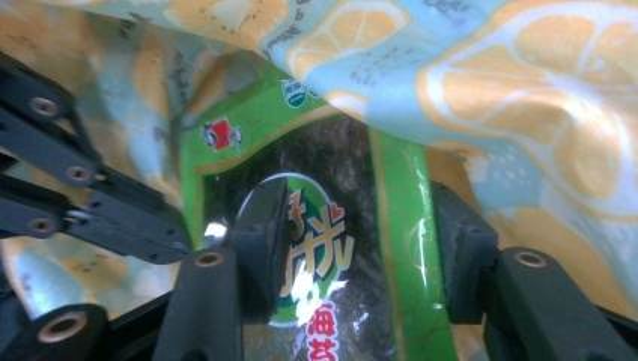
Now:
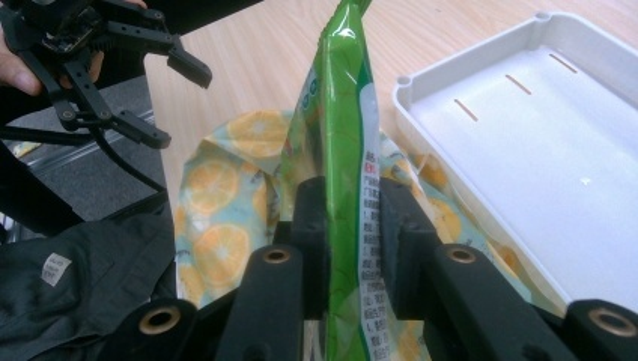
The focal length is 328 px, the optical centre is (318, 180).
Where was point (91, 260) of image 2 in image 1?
out of view
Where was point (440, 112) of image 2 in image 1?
out of view
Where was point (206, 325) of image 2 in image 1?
on the gripper
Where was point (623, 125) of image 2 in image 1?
out of view
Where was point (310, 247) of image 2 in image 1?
on the gripper
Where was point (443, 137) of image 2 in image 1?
out of view
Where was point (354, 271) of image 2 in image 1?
moved
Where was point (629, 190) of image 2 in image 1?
out of view
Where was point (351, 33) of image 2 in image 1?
moved
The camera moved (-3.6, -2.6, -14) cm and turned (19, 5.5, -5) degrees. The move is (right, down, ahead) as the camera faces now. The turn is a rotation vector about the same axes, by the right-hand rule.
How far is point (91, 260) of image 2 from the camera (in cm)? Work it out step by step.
In image 1: out of view, so can't triangulate
Estimated depth ≈ 36.5 cm
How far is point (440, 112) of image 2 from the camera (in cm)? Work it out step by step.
In image 1: out of view, so can't triangulate
Estimated depth ≈ 33.4 cm
